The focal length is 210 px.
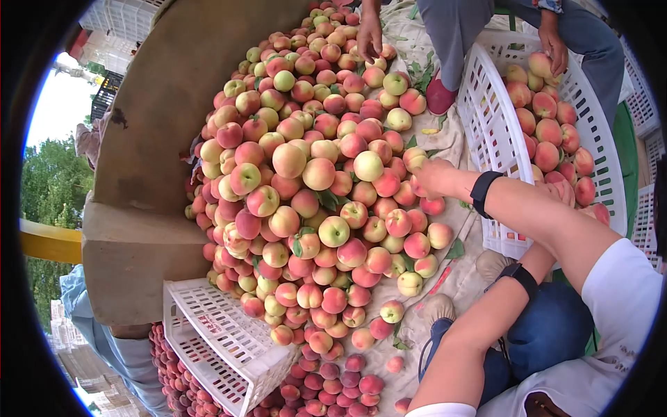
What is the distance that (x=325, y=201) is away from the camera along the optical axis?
1.701 feet

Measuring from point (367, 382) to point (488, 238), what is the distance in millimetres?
589

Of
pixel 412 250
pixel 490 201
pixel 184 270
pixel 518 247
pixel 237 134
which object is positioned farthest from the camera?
pixel 184 270

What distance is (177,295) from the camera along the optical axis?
0.531 metres

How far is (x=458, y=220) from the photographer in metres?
0.551

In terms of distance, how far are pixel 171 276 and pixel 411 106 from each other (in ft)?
3.306

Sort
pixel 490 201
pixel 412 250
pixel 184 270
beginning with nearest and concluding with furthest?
pixel 490 201 < pixel 412 250 < pixel 184 270

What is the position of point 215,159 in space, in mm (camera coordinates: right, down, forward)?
(-337, -127, 466)

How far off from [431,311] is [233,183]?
0.605 m

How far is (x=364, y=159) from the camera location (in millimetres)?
488

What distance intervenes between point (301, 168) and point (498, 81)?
440mm

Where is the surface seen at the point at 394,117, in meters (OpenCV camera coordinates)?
(0.142, -0.265, 0.576)

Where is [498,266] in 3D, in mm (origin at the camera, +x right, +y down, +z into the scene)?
(421, 160, 466)

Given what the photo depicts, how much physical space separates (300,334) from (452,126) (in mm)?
837

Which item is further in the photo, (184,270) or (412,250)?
(184,270)

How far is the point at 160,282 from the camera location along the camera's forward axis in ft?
1.737

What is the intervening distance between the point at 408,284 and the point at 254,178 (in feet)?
1.495

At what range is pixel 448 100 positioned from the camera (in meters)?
0.556

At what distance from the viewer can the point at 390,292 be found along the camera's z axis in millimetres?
588

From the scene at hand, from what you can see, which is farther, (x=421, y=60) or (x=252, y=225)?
(x=421, y=60)

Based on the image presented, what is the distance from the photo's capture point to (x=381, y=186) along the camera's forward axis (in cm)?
52.7

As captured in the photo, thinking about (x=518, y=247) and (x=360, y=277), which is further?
(x=360, y=277)

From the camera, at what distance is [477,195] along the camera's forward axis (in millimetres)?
242
